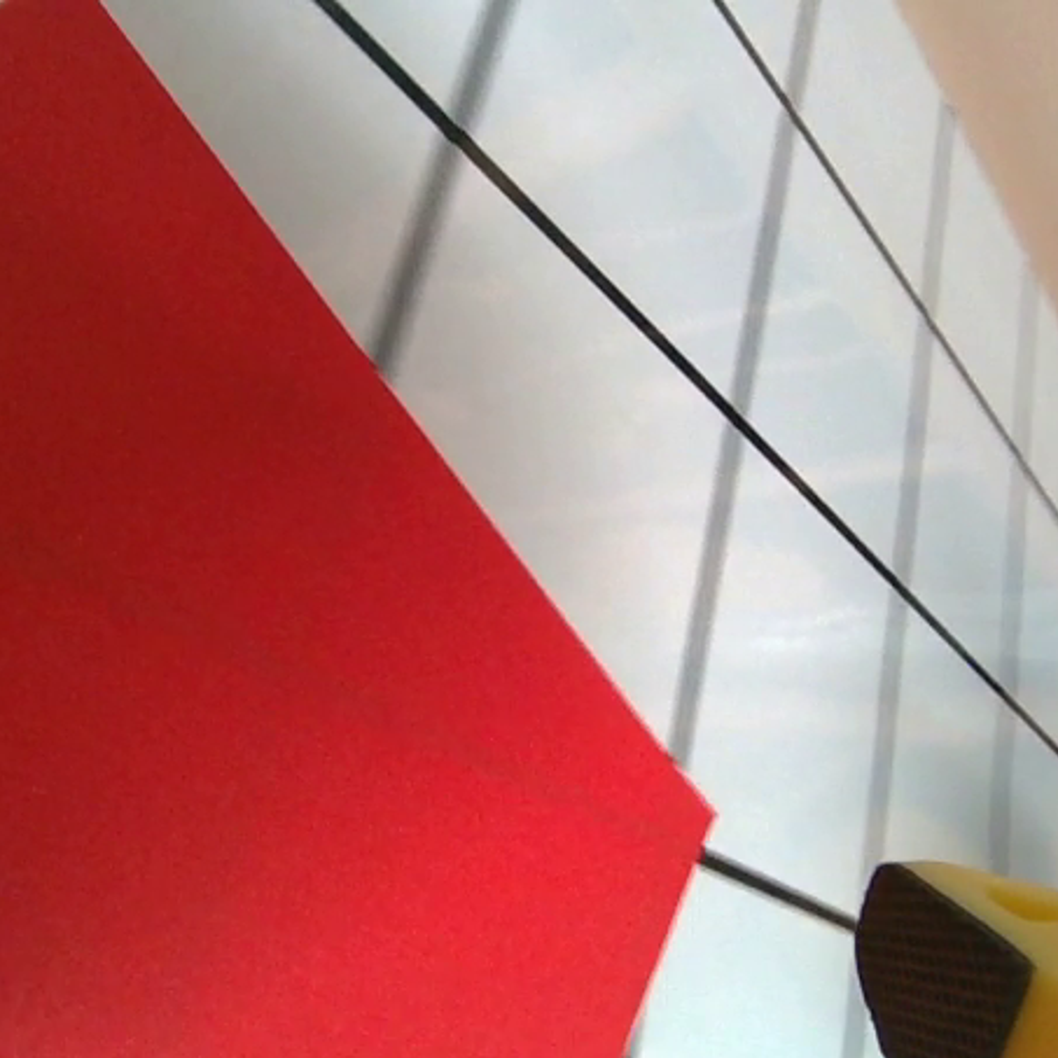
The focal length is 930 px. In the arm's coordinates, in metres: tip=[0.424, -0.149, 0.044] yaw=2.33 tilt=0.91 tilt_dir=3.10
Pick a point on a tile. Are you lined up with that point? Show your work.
Tile: pixel (575, 433)
Going straight down, the gripper lands at: (220, 851)
Offset right in the image: about 0.075 m
Offset up in the image: about 0.069 m
Image right, in the arm's axes = (cos(yaw), sin(yaw)) = (cos(2.33), sin(2.33)) = (-0.688, 0.725)
Image up, in the arm's axes = (-sin(yaw), cos(yaw)) = (-0.725, -0.688)
Move = offset right * image right + offset up * image up = 0.075 * (-0.688, 0.725) + 0.069 * (-0.725, -0.688) = (-0.102, 0.007) m
Target = tip + move = (0.424, -0.149) + (-0.102, 0.007) = (0.322, -0.142) m
Distance to move = sqrt((-0.102)^2 + 0.007^2) = 0.102 m
Lined up (within 0.02 m)? 0.102 >= 0.02, so no
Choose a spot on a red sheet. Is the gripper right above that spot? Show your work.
Red sheet: pixel (75, 578)
Going straight down, the gripper lands at: (220, 851)
Offset right in the image: about -0.021 m
Offset up in the image: about 0.035 m
Image right, in the arm's axes = (cos(yaw), sin(yaw)) = (cos(2.33), sin(2.33)) = (-0.688, 0.725)
Image up, in the arm's axes = (-sin(yaw), cos(yaw)) = (-0.725, -0.688)
Move = offset right * image right + offset up * image up = -0.021 * (-0.688, 0.725) + 0.035 * (-0.725, -0.688) = (-0.011, -0.039) m
Target = tip + move = (0.424, -0.149) + (-0.011, -0.039) = (0.413, -0.188) m
Distance to move = sqrt((-0.011)^2 + (-0.039)^2) = 0.041 m
Lined up (within 0.02 m)? 0.041 >= 0.02, so no
